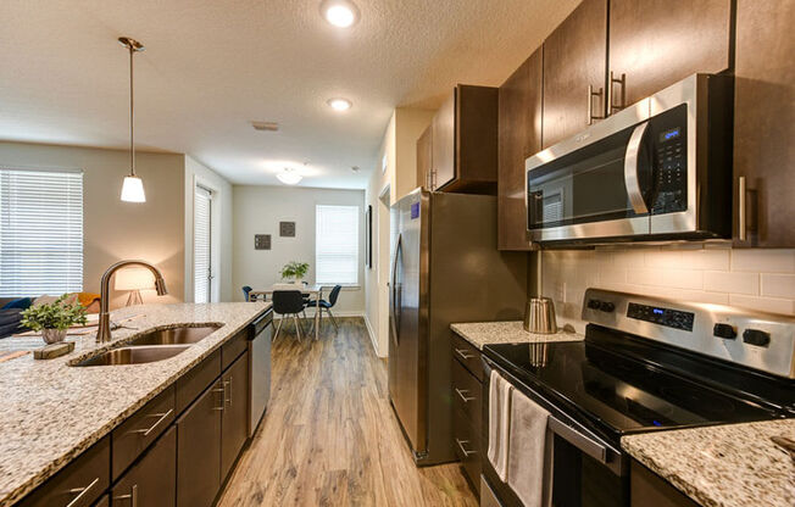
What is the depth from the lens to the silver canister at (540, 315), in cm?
173.8
